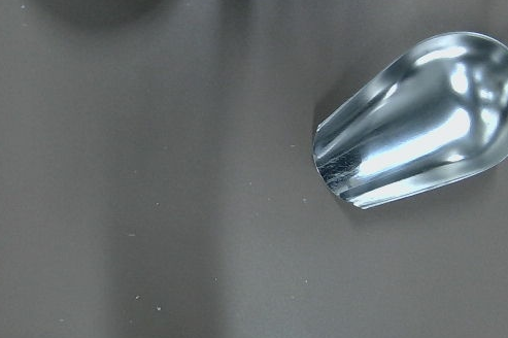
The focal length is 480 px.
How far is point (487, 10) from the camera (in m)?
0.355
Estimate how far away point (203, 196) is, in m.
0.371
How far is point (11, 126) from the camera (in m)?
0.379
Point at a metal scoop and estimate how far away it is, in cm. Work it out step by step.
Pixel: (446, 111)
Edge pixels: (419, 43), (469, 175)
Span in the image = sqrt((469 - 419)^2 + (175 - 43)^2) = 141 px
Physical span: about 9.9 cm
Distance = focal length * physical span / span in the image = 480 * 9.9 / 141 = 33.7 cm
